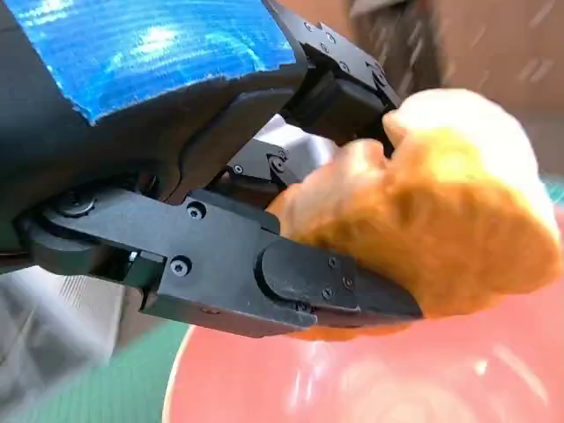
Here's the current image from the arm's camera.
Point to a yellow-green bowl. not found
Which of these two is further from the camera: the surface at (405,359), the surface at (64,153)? the surface at (405,359)
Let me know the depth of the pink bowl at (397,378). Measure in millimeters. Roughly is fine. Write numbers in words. two hundred fourteen millimetres
